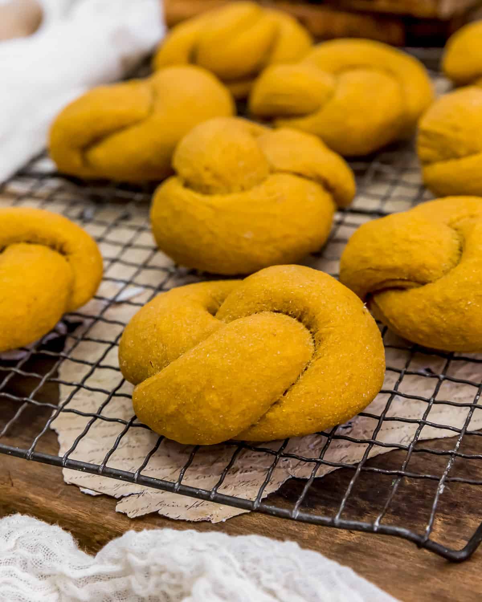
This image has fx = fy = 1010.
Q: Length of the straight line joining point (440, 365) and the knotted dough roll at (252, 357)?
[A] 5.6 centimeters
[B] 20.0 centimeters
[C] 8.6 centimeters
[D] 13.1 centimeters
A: C
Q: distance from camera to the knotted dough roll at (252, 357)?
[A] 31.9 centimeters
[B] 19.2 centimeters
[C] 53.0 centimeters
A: A
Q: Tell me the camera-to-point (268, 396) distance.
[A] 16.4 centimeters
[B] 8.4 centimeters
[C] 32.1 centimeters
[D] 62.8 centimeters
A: C
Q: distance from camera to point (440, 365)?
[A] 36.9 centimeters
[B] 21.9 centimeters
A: A
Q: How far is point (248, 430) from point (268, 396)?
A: 1.5 centimeters
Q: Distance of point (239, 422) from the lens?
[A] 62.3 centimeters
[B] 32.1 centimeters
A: B
